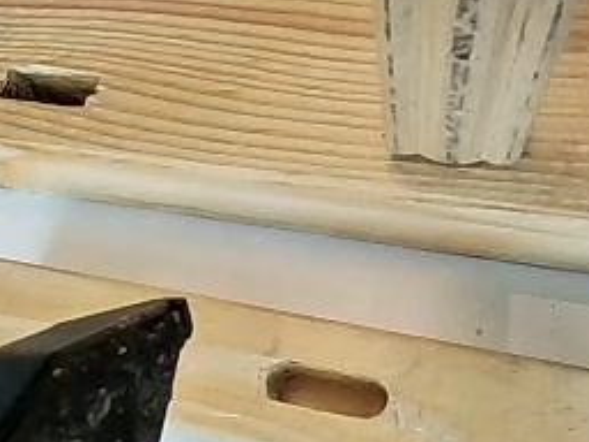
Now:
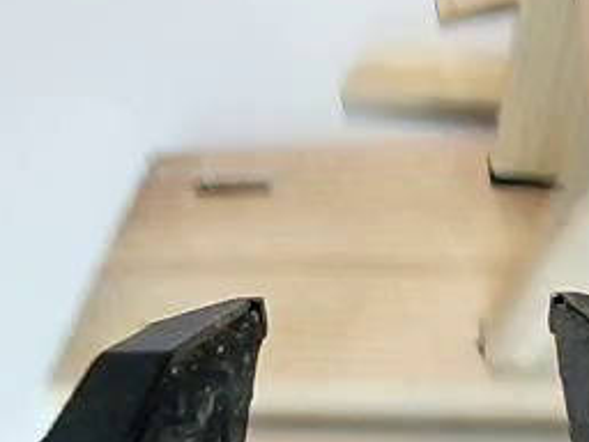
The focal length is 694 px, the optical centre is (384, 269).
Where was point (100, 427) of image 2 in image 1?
on the gripper
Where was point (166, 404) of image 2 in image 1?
on the gripper
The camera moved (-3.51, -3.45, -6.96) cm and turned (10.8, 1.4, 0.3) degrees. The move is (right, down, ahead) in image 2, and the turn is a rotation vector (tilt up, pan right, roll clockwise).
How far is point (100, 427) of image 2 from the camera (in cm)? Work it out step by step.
Match in image 1: it moves with the camera, so can't triangulate
Depth ≈ 6.5 cm
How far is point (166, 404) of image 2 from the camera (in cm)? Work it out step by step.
Match in image 1: it moves with the camera, so can't triangulate
Depth ≈ 6.9 cm
